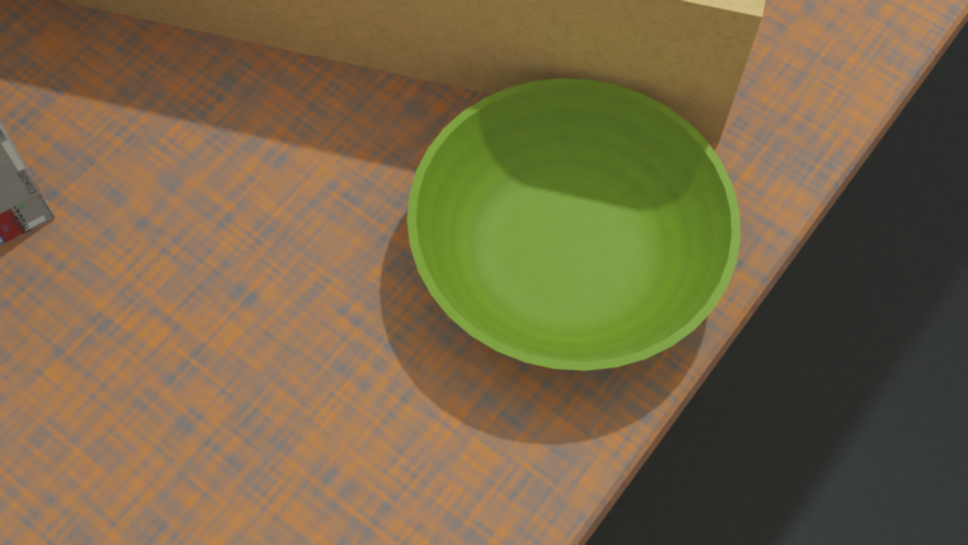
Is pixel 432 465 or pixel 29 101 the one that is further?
pixel 29 101

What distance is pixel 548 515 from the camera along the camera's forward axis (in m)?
0.39

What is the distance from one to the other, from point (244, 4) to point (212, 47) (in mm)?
28

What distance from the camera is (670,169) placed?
43.6cm

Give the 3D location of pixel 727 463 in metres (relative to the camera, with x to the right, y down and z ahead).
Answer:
(0.239, 0.188, 1.193)

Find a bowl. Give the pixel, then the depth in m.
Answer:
[573, 224], 0.437 m

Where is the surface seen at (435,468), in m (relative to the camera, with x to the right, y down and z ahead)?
(-0.016, 0.065, 0.400)

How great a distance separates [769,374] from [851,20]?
79.1cm

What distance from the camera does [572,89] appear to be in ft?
1.44

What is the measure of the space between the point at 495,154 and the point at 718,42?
0.09 meters

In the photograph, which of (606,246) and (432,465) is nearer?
(432,465)

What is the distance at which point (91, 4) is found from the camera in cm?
48.1

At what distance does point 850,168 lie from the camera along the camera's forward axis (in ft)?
1.49

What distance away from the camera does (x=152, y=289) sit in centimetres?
42.7

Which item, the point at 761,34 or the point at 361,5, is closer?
the point at 361,5

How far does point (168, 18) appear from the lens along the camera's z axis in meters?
0.48

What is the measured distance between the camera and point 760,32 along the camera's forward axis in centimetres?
48.2

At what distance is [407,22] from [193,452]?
16.9 cm
